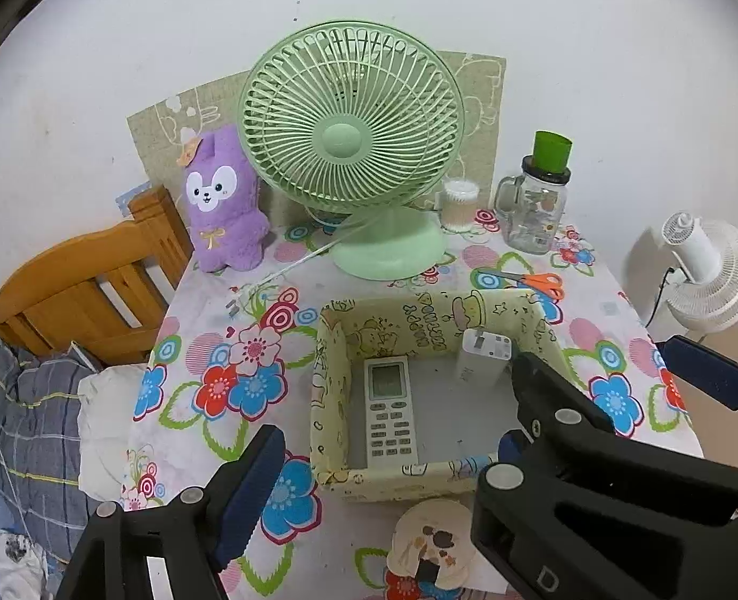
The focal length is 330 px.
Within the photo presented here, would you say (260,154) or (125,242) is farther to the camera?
(125,242)

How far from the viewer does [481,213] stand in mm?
549

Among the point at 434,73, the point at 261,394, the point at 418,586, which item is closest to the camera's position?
the point at 418,586

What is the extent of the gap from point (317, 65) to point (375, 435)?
0.317 metres

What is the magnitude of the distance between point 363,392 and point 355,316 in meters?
0.079

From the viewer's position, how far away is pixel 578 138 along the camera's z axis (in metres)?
0.456

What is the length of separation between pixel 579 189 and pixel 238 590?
2.653ft

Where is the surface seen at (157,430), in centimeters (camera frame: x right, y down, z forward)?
(-25.8, 14.5, 31.1)

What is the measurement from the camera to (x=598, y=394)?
0.293 m

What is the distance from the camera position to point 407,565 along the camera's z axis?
0.195 meters

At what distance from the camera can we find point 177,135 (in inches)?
16.44

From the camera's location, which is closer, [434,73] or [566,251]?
[434,73]

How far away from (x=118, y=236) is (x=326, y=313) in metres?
0.510

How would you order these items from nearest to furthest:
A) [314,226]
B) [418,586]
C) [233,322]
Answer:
[418,586], [233,322], [314,226]

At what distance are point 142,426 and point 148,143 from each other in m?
0.438

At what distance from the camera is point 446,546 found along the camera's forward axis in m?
0.196

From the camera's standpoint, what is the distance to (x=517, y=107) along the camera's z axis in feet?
1.412

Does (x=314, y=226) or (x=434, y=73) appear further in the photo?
(x=314, y=226)

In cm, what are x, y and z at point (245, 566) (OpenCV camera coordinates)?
(-12.0, 23.6, 20.8)

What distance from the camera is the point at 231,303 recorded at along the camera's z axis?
420 mm

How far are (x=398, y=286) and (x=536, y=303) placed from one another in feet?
0.651

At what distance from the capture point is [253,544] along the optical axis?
0.225m

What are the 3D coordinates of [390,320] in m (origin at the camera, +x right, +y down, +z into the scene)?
(0.019, 0.019, 0.296)
